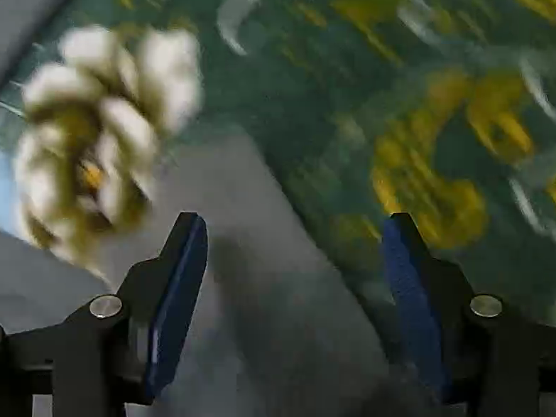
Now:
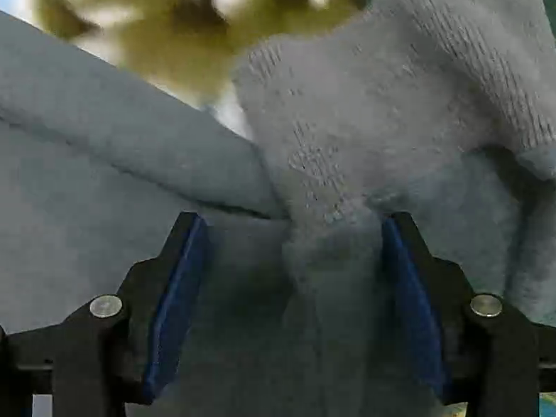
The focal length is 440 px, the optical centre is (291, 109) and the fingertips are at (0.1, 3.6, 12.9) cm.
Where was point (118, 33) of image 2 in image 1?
[68, 239]
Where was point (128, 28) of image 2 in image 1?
[71, 235]
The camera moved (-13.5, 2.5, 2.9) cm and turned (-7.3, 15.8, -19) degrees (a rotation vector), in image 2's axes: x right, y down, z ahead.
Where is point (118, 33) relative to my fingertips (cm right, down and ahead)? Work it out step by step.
In image 1: (68, 239)
Lens distortion: too large to triangulate
Estimated depth: about 15.7 cm
Right of the camera: about -6.6 cm
Down from the camera: about -2.9 cm
Offset = (right, down, depth) - fingertips = (-6.6, -2.9, 15.7) - (0.1, 3.6, 12.9) = (-6.7, -6.5, 2.8) cm
Is that point where the fingertips would close? no
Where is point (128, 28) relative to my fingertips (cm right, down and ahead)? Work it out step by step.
In image 1: (71, 235)
Lens distortion: too large to triangulate
Estimated depth: about 15.7 cm
Right of the camera: about -6.2 cm
Down from the camera: about -3.1 cm
Offset = (right, down, depth) - fingertips = (-6.2, -3.1, 15.7) - (0.1, 3.6, 12.9) = (-6.3, -6.7, 2.8) cm
Is that point where the fingertips would close? no
